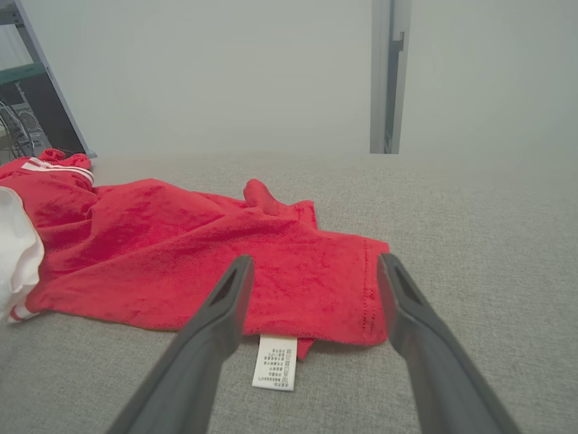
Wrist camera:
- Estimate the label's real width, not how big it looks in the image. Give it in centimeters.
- 2cm.
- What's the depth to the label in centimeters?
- 17cm.
